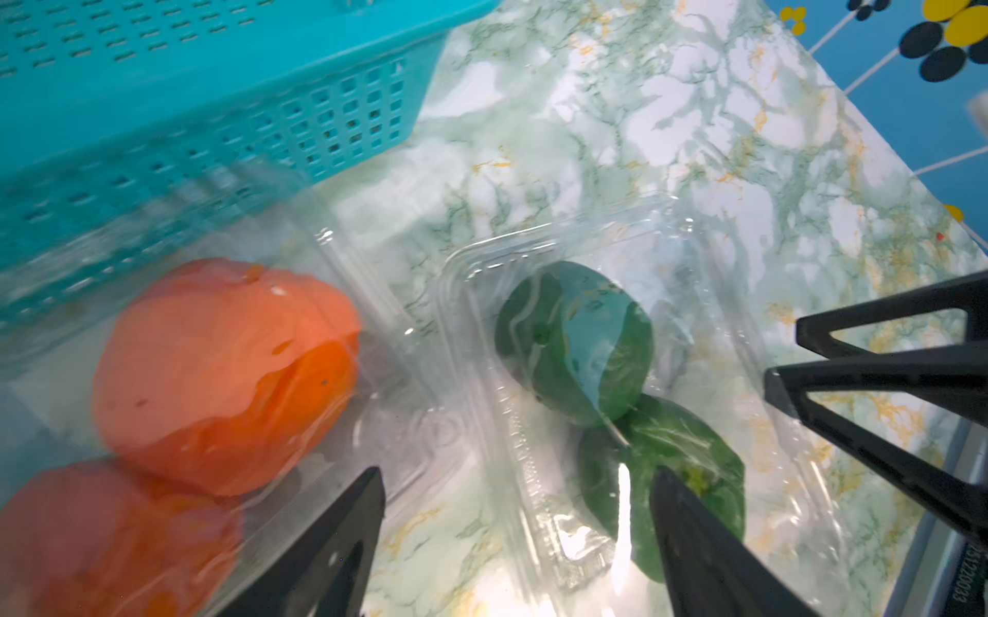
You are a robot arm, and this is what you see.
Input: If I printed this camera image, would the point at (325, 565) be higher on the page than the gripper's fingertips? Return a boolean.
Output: False.
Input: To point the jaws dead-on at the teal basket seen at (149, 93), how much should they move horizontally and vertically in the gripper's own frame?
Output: 8.9 cm to the left, 9.0 cm up.
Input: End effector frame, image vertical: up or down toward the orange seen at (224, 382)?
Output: Up.
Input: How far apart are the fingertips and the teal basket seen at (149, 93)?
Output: Around 13.1 cm.
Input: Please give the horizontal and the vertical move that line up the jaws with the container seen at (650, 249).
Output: 9.5 cm to the right, 0.4 cm up.
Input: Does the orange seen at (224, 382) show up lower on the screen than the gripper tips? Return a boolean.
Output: False.
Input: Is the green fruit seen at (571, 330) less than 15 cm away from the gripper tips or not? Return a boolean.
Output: True
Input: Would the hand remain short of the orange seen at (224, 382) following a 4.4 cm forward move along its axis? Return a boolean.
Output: False
